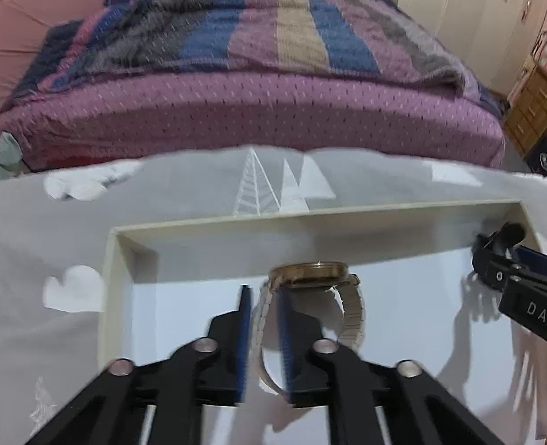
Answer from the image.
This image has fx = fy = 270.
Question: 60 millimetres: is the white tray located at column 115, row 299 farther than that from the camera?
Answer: yes

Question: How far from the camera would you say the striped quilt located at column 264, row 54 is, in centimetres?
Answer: about 73.5 centimetres

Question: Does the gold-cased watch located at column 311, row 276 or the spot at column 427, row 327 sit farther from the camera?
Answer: the spot at column 427, row 327

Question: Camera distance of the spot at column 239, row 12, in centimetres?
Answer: about 95.3 centimetres

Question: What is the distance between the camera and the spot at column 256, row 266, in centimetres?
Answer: about 15.9 centimetres

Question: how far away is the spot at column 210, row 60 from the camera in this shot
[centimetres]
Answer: about 72.5 centimetres

